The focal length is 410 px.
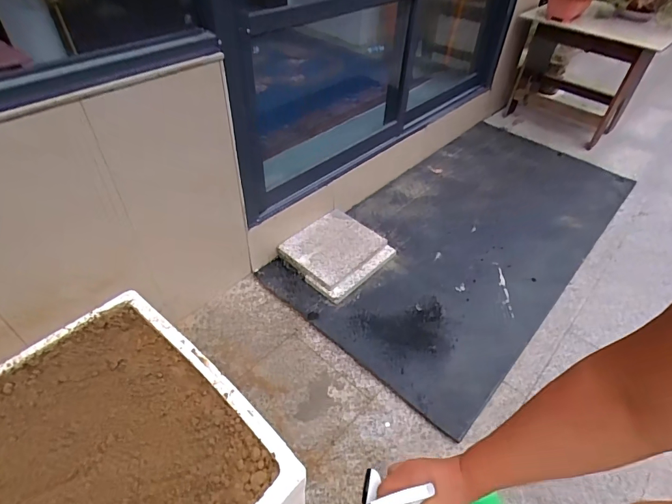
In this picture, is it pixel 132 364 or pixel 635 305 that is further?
pixel 635 305

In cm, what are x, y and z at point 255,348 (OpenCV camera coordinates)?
(-23.6, 28.4, 119.6)

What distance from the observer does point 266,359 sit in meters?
1.17

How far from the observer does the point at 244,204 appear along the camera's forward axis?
1.20 metres

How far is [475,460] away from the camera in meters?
0.46

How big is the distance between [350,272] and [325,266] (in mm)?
85

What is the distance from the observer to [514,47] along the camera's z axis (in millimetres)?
2385

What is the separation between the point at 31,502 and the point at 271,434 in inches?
15.31

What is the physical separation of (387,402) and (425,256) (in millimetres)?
607

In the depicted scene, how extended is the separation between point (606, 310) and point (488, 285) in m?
0.40

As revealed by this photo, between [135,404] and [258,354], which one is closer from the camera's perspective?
[135,404]

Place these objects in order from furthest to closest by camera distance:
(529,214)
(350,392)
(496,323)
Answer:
(529,214) > (496,323) > (350,392)

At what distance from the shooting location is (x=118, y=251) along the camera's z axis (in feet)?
3.77

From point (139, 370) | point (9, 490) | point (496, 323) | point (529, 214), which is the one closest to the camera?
point (9, 490)

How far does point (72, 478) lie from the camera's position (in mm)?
681

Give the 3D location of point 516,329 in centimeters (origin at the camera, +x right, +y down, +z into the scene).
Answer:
(57.3, 24.7, 129.2)

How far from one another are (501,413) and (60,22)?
6.473ft

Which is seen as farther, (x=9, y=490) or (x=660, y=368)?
(x=9, y=490)

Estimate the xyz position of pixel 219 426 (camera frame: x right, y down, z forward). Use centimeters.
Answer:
(-21.5, 32.3, 75.3)

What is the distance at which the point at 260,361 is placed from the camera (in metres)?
1.16

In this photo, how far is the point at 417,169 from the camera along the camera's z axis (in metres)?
1.93

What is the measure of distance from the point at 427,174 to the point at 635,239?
2.932 feet

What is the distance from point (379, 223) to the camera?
162.8 centimetres
